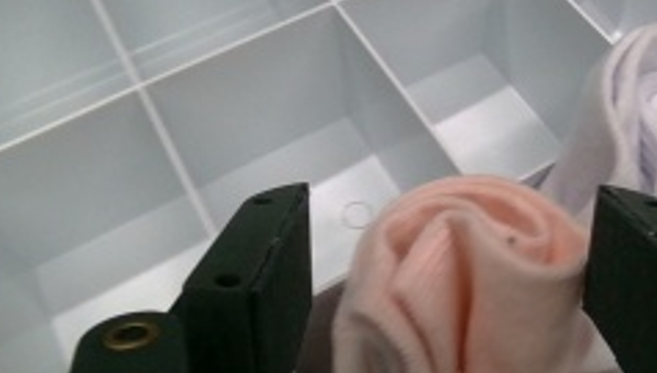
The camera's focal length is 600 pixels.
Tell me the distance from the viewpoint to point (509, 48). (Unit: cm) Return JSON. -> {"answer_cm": 21.9}
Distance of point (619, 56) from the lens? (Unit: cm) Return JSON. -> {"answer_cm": 12.7}
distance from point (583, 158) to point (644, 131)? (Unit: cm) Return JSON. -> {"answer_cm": 1.5}
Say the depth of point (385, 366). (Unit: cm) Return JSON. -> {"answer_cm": 11.1}
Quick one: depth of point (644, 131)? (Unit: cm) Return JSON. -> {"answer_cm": 12.6}
